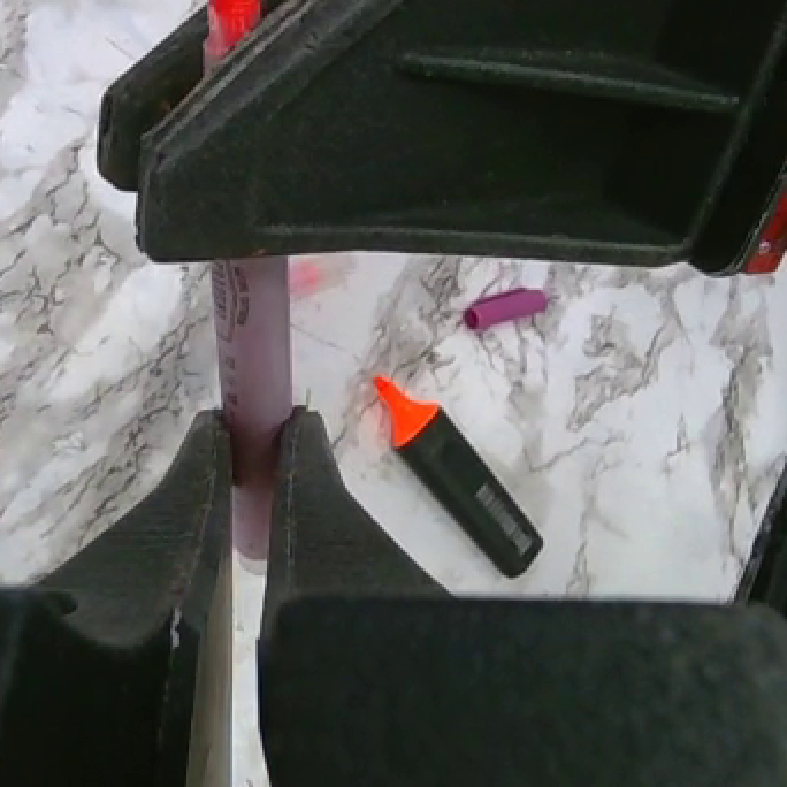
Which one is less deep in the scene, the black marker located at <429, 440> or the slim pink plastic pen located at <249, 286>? Pretty sure it's the slim pink plastic pen.
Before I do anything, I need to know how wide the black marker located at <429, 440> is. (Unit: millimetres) Looks like 24 mm.
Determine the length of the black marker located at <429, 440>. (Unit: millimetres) About 97 mm.
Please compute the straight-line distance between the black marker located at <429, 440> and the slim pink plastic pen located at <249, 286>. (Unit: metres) It comes to 0.252 m.
